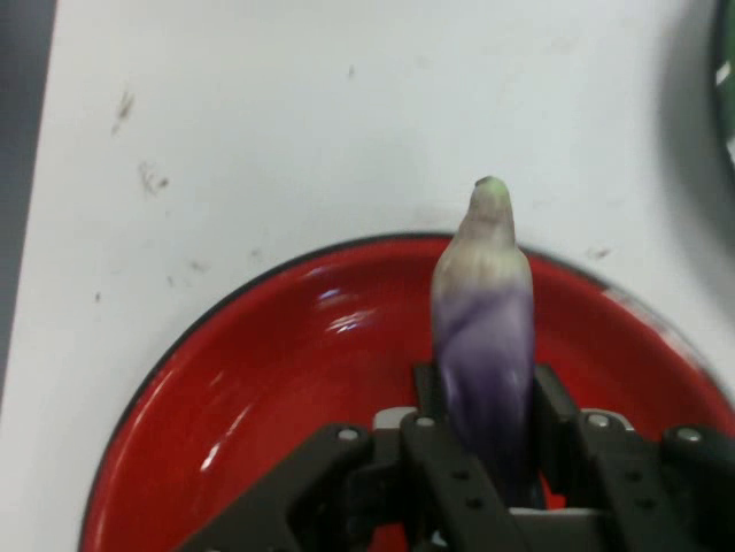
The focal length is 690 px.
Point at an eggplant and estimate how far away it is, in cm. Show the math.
Location: (480, 282)
Opposite edges: (433, 345), (534, 341)
Size in the image = √((534 − 433)² + (345 − 341)²) = 101 px
Actual size ≈ 2.4 cm
Depth = focal length × actual size ÷ size in the image = 690 × 2.4 ÷ 101 = 16.4 cm
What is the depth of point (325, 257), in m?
0.248
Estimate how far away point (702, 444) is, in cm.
13.1
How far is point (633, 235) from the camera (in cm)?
26.1
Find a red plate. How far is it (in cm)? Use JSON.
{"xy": [312, 345], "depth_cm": 27.0}
